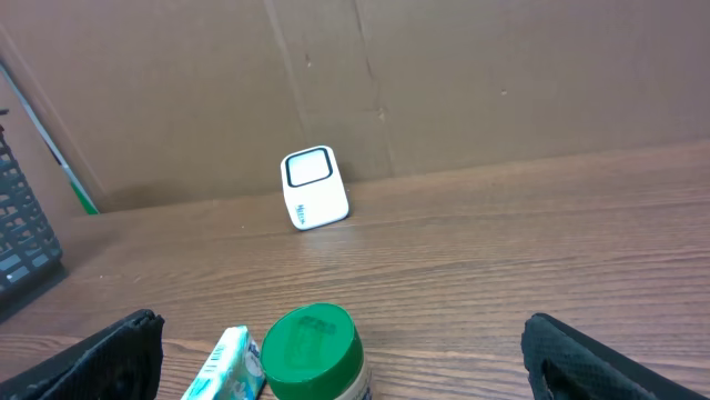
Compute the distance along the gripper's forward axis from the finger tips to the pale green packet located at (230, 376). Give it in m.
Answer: roughly 0.121 m
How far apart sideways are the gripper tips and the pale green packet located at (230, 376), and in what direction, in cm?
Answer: left by 9.5 cm
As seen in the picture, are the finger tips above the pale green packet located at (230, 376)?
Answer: yes
